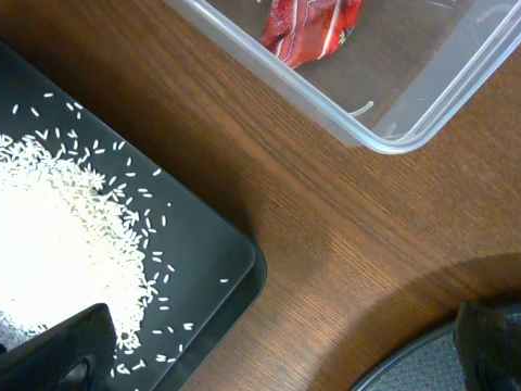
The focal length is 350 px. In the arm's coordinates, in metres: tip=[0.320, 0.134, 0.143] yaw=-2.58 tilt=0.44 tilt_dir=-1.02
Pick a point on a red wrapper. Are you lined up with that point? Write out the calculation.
Red wrapper: at (309, 27)
Going straight down, the gripper lands at: (285, 240)
Error right in the image ≈ 0.013 m
Error up in the image ≈ 0.136 m
Image right, in the arm's axes = (cos(yaw), sin(yaw)) = (cos(-2.58), sin(-2.58)) = (-0.846, -0.533)
Image up, in the arm's axes = (-sin(yaw), cos(yaw)) = (0.533, -0.846)
Move = error right * image right + error up * image up = 0.013 * (-0.846, -0.533) + 0.136 * (0.533, -0.846) = (0.061, -0.122) m
New position = tip + move = (0.320, 0.134) + (0.061, -0.122) = (0.381, 0.012) m
Length of the move = sqrt(0.061^2 + (-0.122)^2) = 0.136 m
Lined up (within 0.02 m)? 0.136 >= 0.02, so no
